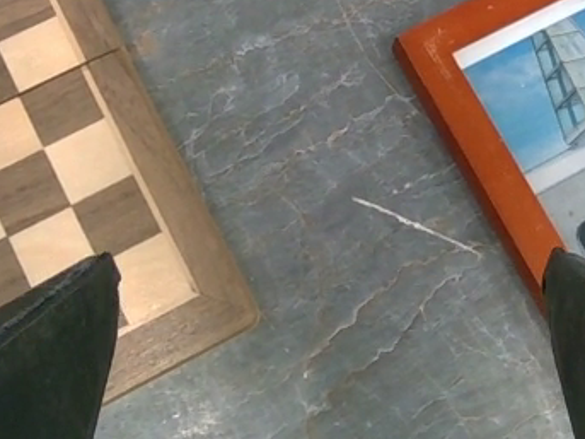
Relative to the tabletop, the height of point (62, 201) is 25 mm.
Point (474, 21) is 17 mm above the tabletop.
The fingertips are 209 mm off the tabletop.
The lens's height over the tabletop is 359 mm.
